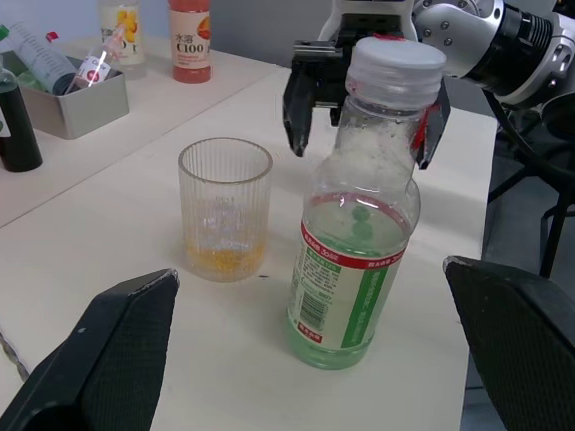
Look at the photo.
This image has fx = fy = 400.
A robot must reject the incorrect claim about distance to the camera. Which does it reject: the cap at 394,74 is nearer or the juice bottle at 190,27 is nearer?
the juice bottle is nearer
Would it be a mistake to describe the cap at 394,74 as being to the left of the juice bottle at 190,27 in this photo?
yes
If the cap at 394,74 and the juice bottle at 190,27 traded places, would the juice bottle at 190,27 end up to the left or right of the cap at 394,74?
right
